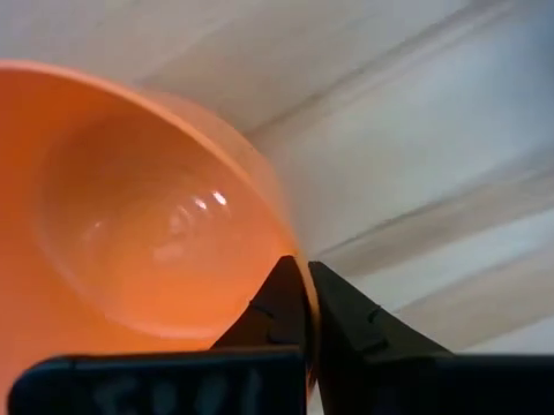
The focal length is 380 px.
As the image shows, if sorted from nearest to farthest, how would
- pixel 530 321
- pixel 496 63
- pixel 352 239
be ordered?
pixel 496 63 → pixel 352 239 → pixel 530 321

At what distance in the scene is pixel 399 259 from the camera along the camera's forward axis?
14.9cm

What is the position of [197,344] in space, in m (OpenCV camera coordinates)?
(-0.030, 0.052, 0.141)

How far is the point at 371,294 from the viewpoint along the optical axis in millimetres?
156

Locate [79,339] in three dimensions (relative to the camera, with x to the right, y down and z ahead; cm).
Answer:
(-7.3, 4.9, 13.6)

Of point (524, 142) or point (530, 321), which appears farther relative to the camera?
point (530, 321)

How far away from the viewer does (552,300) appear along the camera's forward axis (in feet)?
0.537

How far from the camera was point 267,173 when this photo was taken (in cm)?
12.2

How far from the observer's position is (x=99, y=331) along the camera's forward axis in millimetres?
139

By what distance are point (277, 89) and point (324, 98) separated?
0.015 m

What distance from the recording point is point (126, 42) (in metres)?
0.108

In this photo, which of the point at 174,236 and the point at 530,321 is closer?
the point at 174,236

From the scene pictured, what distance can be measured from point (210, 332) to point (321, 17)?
115mm

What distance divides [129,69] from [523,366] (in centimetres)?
11.6

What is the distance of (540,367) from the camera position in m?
0.036

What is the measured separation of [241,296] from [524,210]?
112 mm

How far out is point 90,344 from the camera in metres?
0.137
